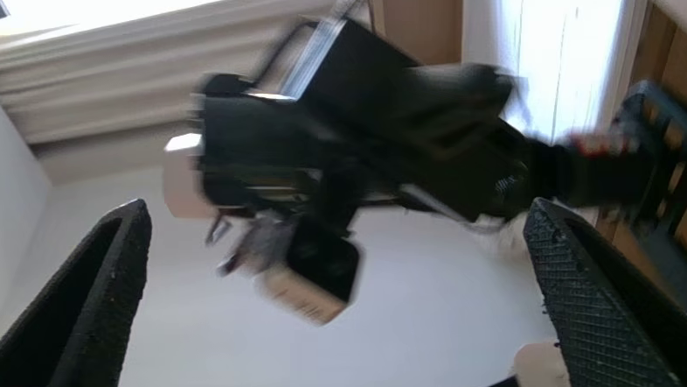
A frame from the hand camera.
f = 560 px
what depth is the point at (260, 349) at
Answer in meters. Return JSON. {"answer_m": 1.992}
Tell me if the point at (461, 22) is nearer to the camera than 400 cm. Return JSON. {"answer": true}
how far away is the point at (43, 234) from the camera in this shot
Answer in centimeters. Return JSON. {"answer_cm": 258.5}
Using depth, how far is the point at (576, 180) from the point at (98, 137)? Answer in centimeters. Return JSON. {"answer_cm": 261.3}
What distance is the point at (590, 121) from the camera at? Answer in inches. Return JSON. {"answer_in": 56.3}
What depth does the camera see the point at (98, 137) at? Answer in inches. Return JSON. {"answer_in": 108.2}
